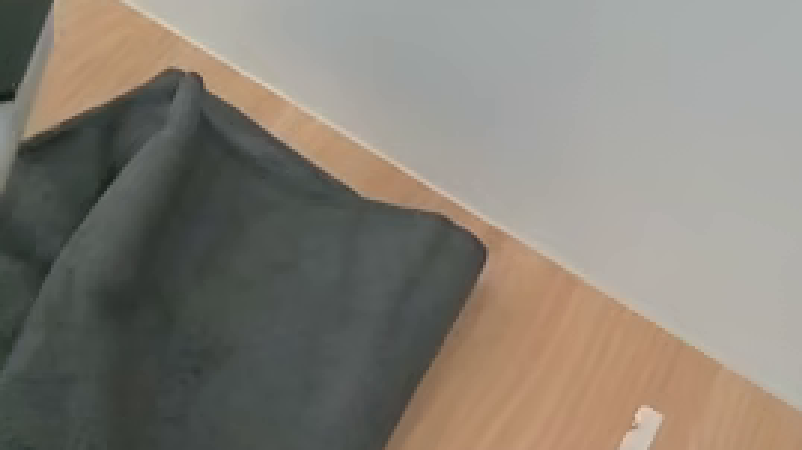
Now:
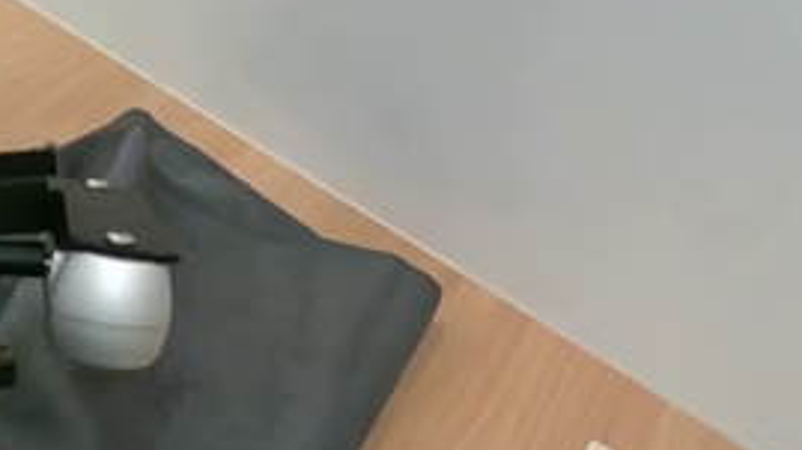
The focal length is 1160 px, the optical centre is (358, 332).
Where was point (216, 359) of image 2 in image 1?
[254, 325]
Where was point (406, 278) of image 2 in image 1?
[451, 238]
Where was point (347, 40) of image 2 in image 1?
out of view
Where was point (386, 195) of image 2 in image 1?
[428, 152]
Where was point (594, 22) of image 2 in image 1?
out of view
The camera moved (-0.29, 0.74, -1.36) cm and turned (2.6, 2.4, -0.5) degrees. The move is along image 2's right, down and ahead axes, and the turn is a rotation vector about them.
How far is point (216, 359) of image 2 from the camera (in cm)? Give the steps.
Same point in image 1: (254, 325)
Lens distortion: small
With the camera's turn undone = (254, 325) rotated by (-2.6, -2.4, 0.5) degrees = (205, 377)
Disparity in y = 377 - 359 = 18 px
Pixels from centre = 377 - 332 = 45 px
Depth = (focal length * move down - pixels from centre * move ahead) / disparity = (1160 * 0.74 - 45 * (-1.36)) / 18 = (858.4 - (-61.2)) / 18 = 919.6 / 18 = 51.1 cm
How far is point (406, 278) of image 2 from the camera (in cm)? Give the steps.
Same point in image 1: (451, 238)
Lens distortion: small
With the camera's turn undone = (451, 238) rotated by (-2.6, -2.4, 0.5) degrees = (403, 292)
Disparity in y = 292 - 278 = 14 px
Pixels from centre = 292 - 332 = -40 px
Depth = (focal length * move down - pixels from centre * move ahead) / disparity = (1160 * 0.74 - (-40) * (-1.36)) / 14 = (858.4 - 54.4) / 14 = 804 / 14 = 57.4 cm
